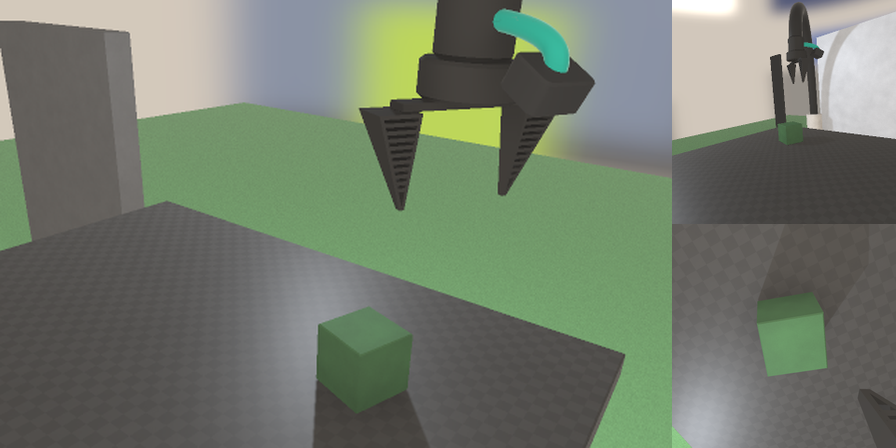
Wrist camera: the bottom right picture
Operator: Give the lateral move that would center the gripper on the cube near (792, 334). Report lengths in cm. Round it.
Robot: 4 centimetres to the right
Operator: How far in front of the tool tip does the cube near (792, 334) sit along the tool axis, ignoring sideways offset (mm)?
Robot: roughly 133 millimetres
